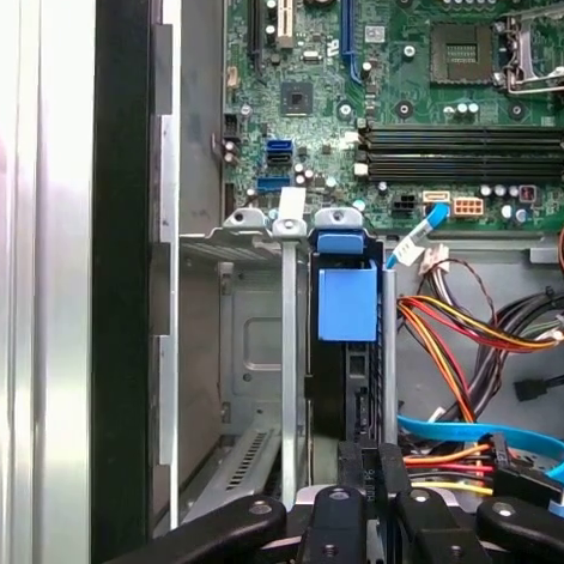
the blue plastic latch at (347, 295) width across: 0.8 inches.
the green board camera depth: 12.5 inches.
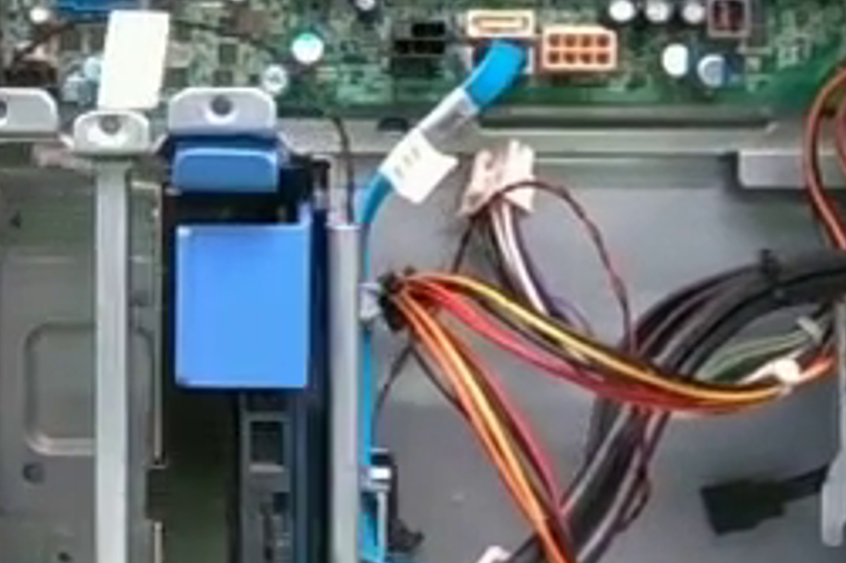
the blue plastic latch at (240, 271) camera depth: 8.5 inches.
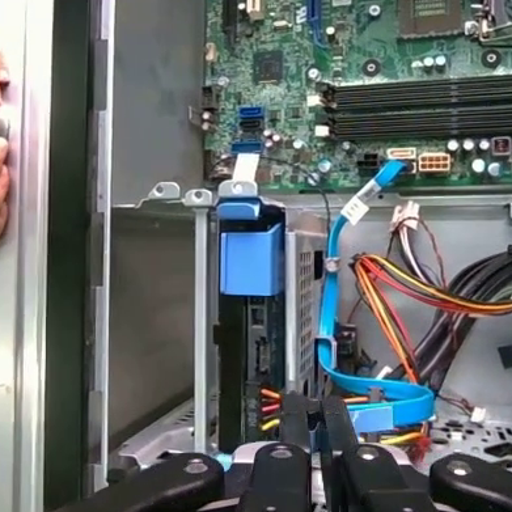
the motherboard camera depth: 13.6 inches.
